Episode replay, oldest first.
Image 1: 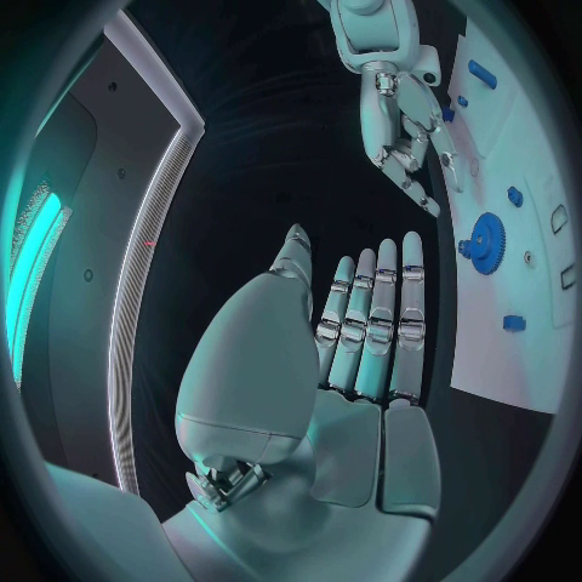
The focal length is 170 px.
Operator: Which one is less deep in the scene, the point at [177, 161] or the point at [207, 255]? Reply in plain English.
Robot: It's the point at [207, 255].
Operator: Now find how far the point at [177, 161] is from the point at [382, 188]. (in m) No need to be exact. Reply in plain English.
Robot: It comes to 1.46 m.
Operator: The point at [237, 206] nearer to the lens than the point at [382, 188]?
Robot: No
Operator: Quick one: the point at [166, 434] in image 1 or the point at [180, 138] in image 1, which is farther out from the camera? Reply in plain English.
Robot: The point at [180, 138] in image 1, by depth.
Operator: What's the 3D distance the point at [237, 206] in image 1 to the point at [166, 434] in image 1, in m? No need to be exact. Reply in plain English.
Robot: Estimated: 1.16 m.
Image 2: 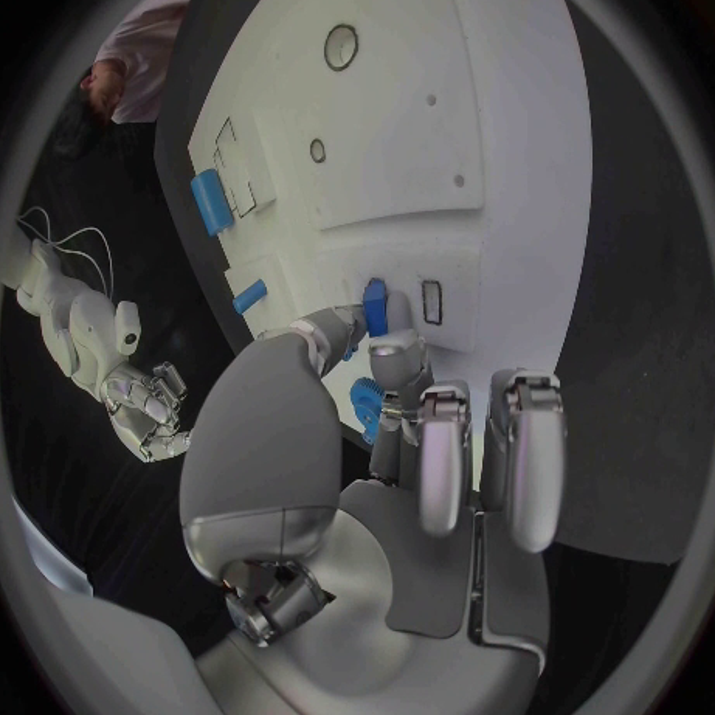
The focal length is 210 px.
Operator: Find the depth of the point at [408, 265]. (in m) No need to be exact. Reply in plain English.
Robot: 0.11 m.
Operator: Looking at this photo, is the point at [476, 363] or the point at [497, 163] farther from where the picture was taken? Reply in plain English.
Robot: That would be the point at [476, 363].
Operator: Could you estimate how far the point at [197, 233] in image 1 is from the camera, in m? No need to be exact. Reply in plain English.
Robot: It's roughly 0.87 m from the lens.
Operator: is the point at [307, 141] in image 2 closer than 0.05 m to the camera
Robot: No
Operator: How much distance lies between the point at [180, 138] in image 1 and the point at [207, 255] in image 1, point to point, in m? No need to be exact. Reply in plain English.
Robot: Best guess: 0.99 m.
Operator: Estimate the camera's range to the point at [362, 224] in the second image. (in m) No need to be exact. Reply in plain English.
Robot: The depth is 0.12 m.
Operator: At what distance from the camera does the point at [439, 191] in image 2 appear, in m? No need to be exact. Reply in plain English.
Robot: 0.08 m, roughly.
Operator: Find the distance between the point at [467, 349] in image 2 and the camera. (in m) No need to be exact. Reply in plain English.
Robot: Somewhere near 0.12 m.
